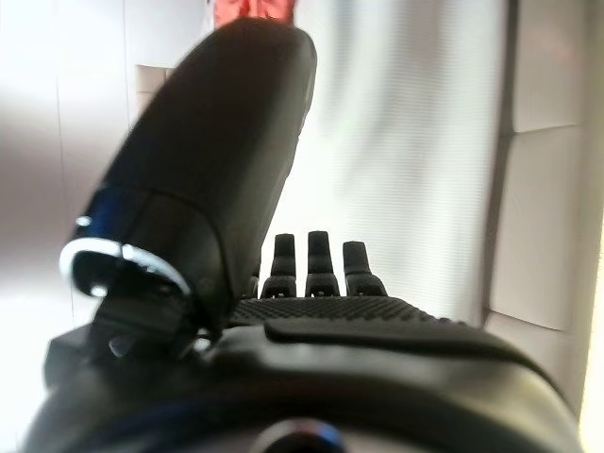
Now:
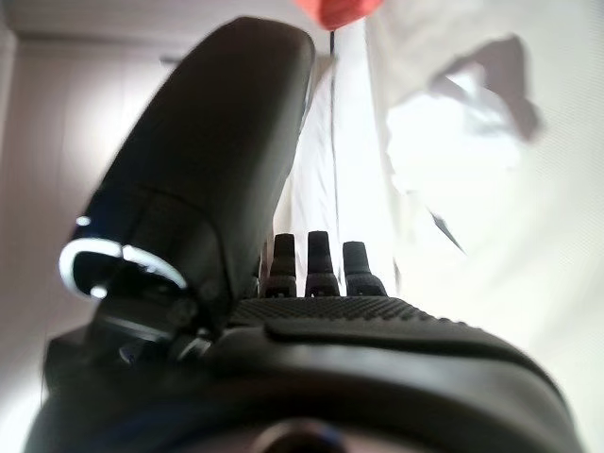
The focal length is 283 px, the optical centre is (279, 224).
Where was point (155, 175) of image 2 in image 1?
on the gripper
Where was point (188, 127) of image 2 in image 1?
on the gripper
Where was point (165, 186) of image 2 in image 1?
on the gripper
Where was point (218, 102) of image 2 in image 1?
on the gripper
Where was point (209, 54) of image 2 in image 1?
on the gripper
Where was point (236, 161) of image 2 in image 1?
on the gripper
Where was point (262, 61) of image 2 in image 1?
on the gripper
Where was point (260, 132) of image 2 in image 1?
on the gripper
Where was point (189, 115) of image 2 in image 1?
on the gripper
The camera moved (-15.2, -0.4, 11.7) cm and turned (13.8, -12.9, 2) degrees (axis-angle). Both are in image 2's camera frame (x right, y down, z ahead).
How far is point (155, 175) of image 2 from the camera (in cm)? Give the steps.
In image 1: it moves with the camera, so can't triangulate
Depth by eye ~ 5.6 cm
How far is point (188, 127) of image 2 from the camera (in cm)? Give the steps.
In image 1: it moves with the camera, so can't triangulate
Depth by eye ~ 6.1 cm
